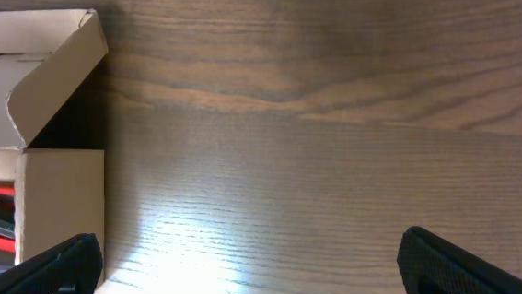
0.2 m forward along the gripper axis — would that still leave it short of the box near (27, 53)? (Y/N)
Y
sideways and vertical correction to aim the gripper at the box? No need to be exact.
0.22 m to the left, 0.03 m up
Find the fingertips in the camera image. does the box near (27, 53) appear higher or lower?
higher
